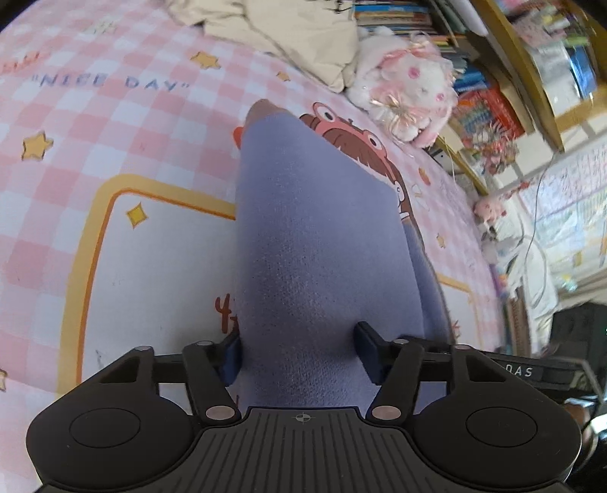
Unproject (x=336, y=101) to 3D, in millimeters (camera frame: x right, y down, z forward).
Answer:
(48, -241, 377)

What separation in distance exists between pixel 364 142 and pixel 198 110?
0.243m

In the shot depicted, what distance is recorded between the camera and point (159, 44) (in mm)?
208

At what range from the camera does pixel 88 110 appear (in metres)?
0.144

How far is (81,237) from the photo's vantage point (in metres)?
0.125

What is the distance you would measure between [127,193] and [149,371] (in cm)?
12.6

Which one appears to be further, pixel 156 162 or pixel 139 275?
pixel 156 162

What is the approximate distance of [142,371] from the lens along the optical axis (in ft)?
0.243

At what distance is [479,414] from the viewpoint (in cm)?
5.2

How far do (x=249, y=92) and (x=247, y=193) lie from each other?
18.6 cm

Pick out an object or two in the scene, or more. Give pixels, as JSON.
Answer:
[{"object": "folded purple garment", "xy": [315, 246]}]

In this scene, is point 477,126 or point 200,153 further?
point 477,126

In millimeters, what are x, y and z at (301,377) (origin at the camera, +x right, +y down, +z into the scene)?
(-2, 52, 121)

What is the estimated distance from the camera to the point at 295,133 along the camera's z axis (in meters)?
0.166

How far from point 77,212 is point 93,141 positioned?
0.058m

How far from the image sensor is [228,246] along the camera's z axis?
185mm

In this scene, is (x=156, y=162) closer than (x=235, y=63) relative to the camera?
Yes

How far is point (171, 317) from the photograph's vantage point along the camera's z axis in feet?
0.471
